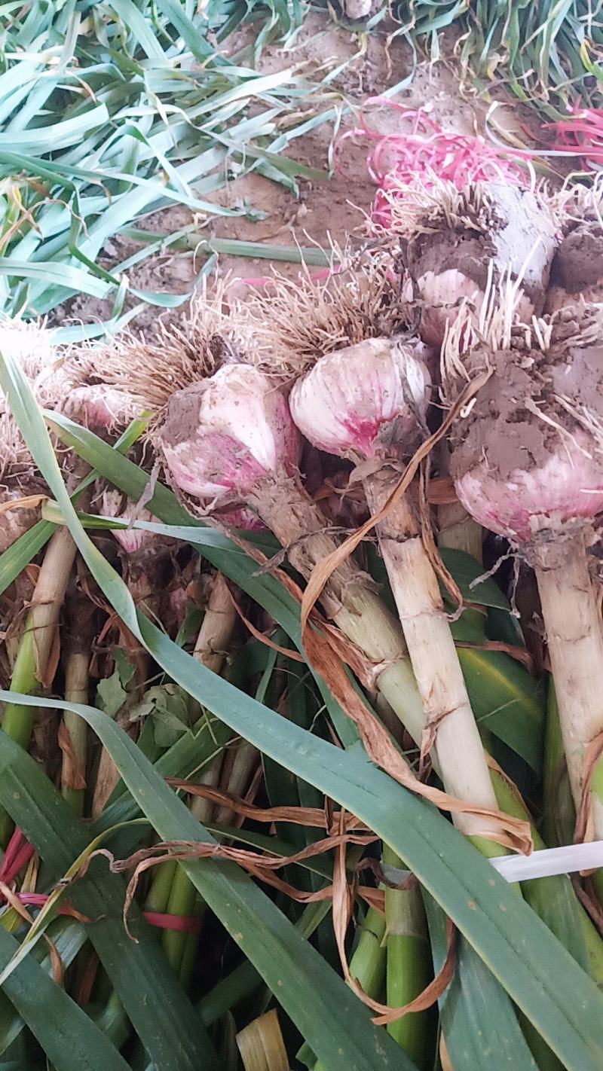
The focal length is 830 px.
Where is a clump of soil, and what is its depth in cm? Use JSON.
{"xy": [486, 238], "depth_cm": 31.7}
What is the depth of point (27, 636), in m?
0.442
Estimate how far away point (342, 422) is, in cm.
31.3
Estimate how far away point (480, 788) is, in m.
0.308
